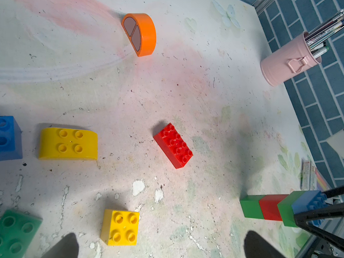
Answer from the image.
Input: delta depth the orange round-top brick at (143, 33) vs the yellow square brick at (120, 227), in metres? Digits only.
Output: 0.106
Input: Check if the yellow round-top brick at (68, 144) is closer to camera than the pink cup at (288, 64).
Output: Yep
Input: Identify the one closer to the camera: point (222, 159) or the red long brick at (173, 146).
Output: red long brick at (173, 146)
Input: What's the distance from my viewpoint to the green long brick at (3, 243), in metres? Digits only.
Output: 0.132
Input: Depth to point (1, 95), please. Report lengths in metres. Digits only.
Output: 0.181
